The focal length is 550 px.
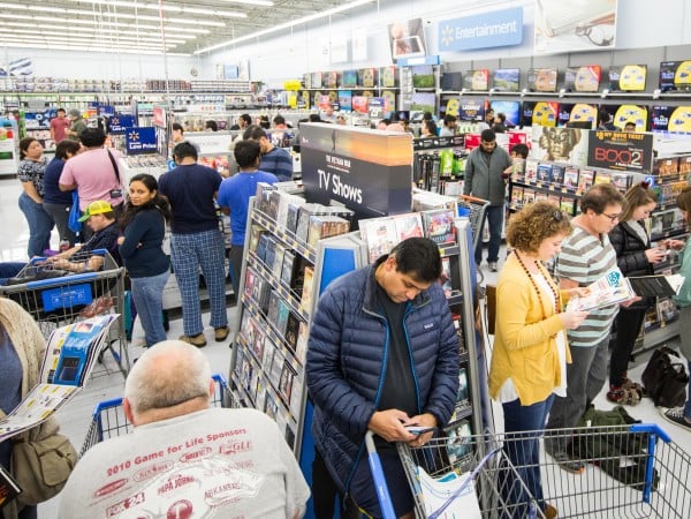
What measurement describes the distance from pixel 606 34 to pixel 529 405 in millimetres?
10974

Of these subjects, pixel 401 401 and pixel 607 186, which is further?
pixel 607 186

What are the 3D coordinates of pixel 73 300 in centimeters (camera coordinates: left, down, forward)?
(186, 28, 382)

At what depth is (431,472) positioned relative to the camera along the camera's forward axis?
2181mm

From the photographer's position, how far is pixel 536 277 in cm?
260

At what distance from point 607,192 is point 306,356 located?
77.5 inches

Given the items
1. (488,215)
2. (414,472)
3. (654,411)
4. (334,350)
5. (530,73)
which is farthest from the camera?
(530,73)

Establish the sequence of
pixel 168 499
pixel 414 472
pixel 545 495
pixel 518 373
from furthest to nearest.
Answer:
1. pixel 545 495
2. pixel 518 373
3. pixel 414 472
4. pixel 168 499

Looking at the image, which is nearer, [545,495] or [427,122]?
[545,495]

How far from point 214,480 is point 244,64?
110 feet

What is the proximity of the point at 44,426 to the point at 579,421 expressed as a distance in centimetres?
292

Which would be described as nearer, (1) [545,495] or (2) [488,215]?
(1) [545,495]

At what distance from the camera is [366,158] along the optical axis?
8.73ft

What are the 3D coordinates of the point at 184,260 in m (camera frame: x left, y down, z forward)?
(1.41, 0.01, 4.87)

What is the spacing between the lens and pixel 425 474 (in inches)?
68.2

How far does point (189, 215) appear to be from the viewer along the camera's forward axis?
477 centimetres

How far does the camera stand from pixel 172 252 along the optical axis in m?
4.92

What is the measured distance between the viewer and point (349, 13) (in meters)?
21.4

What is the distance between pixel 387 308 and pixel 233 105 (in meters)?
14.0

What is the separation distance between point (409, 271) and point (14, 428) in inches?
58.0

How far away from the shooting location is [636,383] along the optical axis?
418 centimetres

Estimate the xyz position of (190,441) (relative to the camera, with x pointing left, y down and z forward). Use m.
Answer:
(0.40, 0.47, 1.42)

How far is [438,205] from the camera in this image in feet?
8.77
